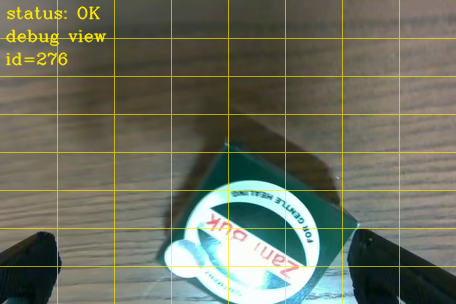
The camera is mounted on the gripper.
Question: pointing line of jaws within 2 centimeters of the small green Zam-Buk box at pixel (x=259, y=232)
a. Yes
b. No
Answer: b

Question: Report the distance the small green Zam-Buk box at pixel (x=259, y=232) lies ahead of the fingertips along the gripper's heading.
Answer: 2.8 centimeters

